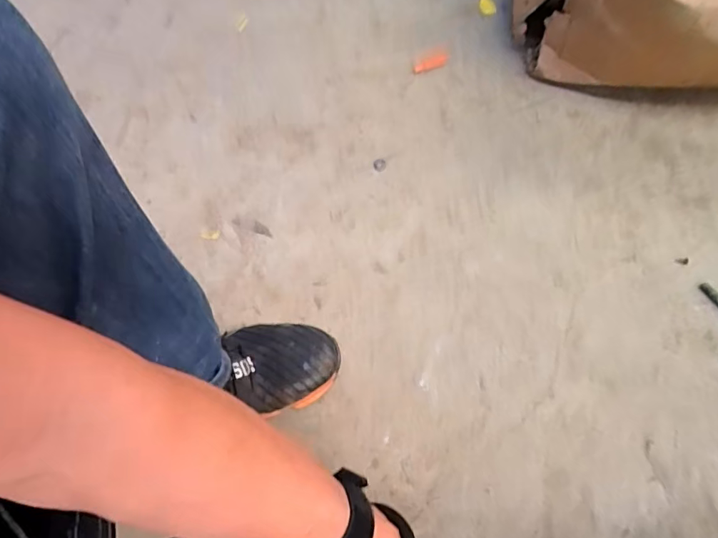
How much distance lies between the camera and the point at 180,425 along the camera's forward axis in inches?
8.38

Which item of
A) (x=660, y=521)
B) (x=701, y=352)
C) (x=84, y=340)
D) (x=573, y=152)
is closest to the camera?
(x=84, y=340)

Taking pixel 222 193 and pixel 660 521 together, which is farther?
pixel 222 193

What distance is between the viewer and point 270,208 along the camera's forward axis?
1.940 ft

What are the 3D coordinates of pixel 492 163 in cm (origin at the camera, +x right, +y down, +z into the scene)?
(17.4, -13.8, 59.5)

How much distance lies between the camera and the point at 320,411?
524 mm

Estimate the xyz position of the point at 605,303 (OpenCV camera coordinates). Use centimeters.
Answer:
(29.5, 4.1, 54.6)

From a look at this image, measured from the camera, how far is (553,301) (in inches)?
21.54

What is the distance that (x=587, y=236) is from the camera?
22.32 inches

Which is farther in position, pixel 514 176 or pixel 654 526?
pixel 514 176

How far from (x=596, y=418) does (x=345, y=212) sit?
14.95 inches

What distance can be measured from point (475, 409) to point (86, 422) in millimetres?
418

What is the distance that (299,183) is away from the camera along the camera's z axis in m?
0.605

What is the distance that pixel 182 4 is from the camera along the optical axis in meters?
0.705

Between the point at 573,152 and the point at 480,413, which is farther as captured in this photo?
the point at 573,152

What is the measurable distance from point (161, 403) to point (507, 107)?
0.583 m

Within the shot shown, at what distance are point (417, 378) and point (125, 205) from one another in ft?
1.232

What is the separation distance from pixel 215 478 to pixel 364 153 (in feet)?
1.575

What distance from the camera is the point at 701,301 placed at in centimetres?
54.4

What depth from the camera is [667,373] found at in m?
0.519

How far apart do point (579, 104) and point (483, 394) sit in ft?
1.369

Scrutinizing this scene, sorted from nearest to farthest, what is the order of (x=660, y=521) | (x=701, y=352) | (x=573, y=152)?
1. (x=660, y=521)
2. (x=701, y=352)
3. (x=573, y=152)

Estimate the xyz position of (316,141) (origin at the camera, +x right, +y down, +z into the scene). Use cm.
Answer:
(-5.8, -17.5, 62.9)
